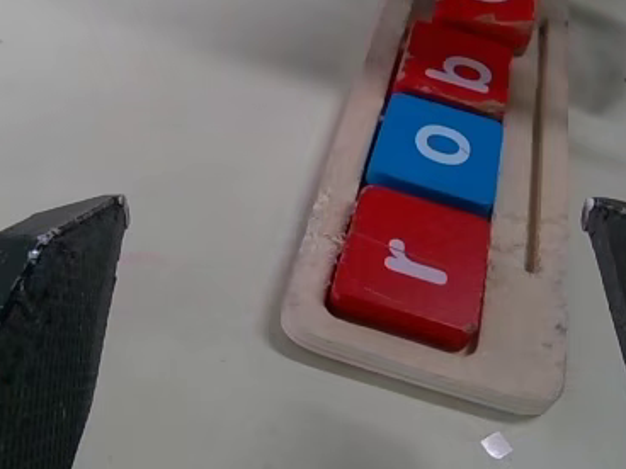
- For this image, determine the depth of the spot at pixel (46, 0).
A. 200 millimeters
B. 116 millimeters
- A
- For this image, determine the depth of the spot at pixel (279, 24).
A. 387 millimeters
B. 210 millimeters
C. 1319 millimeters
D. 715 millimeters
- B
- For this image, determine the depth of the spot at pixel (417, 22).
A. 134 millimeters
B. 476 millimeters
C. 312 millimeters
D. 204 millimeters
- D
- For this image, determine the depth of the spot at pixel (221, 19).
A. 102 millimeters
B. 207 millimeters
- B
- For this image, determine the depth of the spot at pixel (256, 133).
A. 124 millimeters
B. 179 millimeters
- B
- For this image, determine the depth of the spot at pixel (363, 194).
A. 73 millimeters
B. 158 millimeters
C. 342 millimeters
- B
